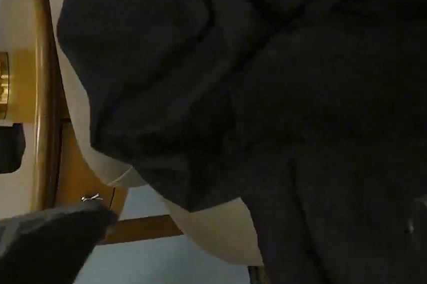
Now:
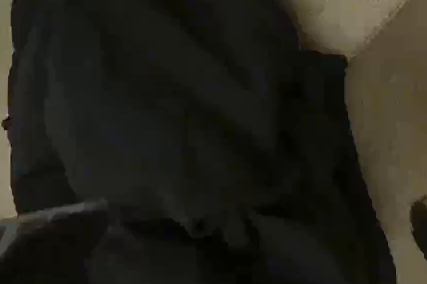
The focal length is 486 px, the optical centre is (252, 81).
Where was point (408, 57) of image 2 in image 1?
out of view
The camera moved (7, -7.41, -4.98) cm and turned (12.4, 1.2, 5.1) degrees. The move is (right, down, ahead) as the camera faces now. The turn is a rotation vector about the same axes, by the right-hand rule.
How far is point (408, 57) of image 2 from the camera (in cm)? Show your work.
In image 1: out of view, so can't triangulate
Depth ≈ 27.4 cm
